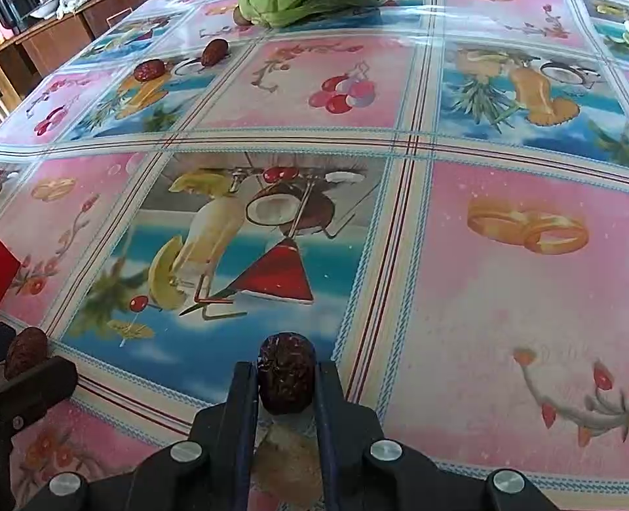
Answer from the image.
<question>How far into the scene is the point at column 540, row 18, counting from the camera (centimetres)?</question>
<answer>27.0 cm or so.</answer>
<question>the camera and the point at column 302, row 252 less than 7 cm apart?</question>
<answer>No.</answer>
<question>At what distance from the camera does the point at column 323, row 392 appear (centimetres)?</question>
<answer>Somewhere near 10.3 cm.</answer>
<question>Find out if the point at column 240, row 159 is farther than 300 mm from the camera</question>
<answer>No.</answer>
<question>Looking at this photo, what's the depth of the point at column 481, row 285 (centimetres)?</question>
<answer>It's about 13.8 cm away.</answer>
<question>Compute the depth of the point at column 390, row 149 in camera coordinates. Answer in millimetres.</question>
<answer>Roughly 190 mm from the viewpoint.</answer>
